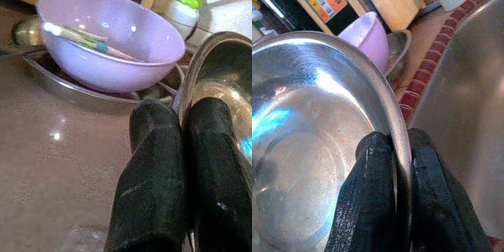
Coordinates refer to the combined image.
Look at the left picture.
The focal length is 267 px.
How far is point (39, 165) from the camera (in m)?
0.18
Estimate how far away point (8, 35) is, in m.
0.29
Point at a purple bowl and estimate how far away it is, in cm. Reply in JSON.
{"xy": [105, 33], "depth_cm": 30.0}
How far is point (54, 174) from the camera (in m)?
0.18
